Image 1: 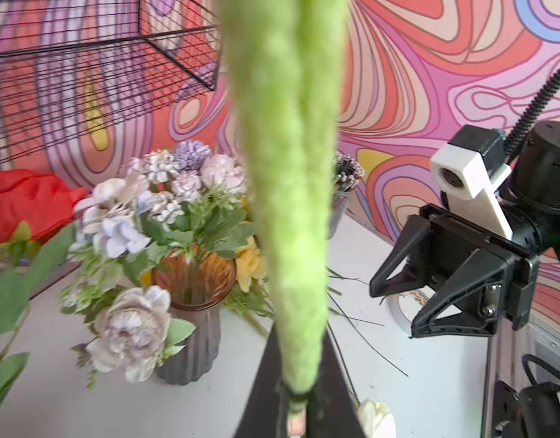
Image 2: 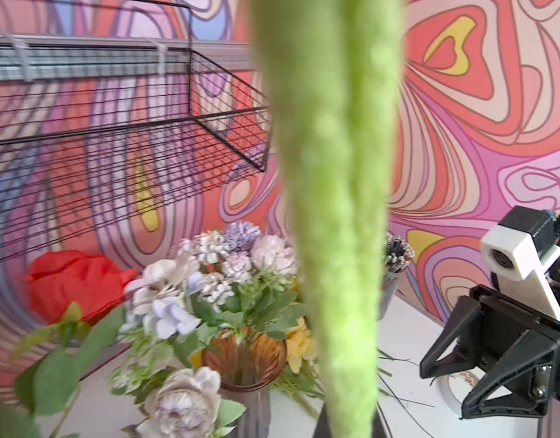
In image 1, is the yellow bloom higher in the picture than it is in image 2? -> yes
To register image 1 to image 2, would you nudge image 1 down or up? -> down
